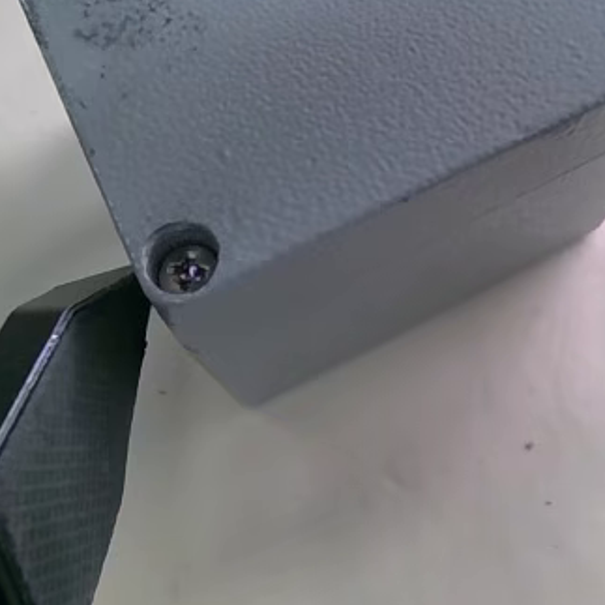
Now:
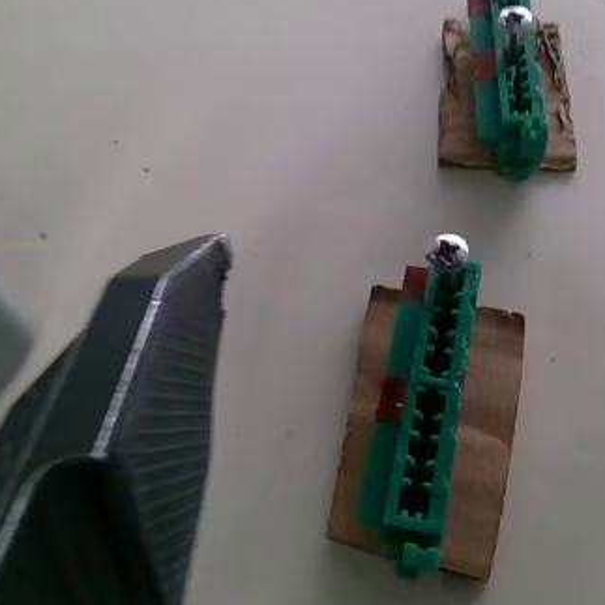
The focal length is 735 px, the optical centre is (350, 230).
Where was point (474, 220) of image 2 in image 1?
out of view
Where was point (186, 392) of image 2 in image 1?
on the gripper
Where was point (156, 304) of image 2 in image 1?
on the gripper
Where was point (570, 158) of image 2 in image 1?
out of view
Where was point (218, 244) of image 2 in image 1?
on the gripper
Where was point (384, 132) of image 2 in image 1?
out of view
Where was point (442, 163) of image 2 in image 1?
out of view
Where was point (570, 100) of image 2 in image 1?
out of view
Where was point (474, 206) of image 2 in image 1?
out of view
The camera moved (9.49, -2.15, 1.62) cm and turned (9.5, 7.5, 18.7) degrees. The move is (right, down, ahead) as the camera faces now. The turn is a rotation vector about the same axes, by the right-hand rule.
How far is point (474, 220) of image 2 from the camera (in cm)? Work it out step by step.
Same point in image 1: out of view, so can't triangulate
Depth ≈ 13.8 cm
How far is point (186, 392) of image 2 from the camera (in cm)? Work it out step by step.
Same point in image 1: it moves with the camera, so can't triangulate
Depth ≈ 8.4 cm
